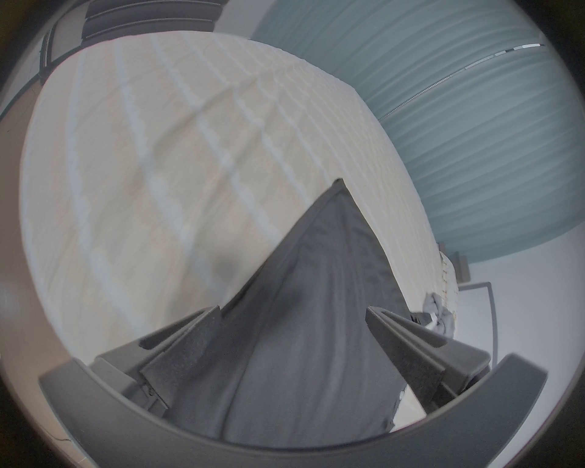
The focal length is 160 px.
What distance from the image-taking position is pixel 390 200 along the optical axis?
1.405ft

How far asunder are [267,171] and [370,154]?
0.426 m

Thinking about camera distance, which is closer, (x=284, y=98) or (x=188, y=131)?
(x=188, y=131)

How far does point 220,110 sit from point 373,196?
0.354m

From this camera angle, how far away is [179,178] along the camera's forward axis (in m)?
0.123

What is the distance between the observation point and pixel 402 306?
306 millimetres

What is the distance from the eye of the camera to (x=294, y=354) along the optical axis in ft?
0.463

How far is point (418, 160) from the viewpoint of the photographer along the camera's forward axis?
3.307ft

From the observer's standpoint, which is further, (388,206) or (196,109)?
(388,206)

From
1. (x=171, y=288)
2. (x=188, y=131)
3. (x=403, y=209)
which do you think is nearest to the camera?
(x=171, y=288)

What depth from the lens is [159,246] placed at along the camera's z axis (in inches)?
4.08

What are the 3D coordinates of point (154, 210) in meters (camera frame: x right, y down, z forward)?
(-0.114, -0.020, 0.106)

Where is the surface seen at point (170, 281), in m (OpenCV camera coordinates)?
(-0.094, 0.037, 0.103)

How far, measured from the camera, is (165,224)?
110 millimetres

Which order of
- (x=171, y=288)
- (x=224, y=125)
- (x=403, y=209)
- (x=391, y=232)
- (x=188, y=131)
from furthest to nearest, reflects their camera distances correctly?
1. (x=403, y=209)
2. (x=391, y=232)
3. (x=224, y=125)
4. (x=188, y=131)
5. (x=171, y=288)

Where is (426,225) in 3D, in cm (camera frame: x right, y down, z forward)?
(85.9, -5.6, 81.3)

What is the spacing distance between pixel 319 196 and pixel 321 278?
0.118 meters

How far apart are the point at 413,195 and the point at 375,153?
1.525 feet

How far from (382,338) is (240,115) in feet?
0.898

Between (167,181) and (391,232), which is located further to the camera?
(391,232)

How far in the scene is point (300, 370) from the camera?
0.139 metres

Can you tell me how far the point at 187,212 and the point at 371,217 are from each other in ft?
1.073

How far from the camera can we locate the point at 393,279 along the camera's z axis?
0.297 m
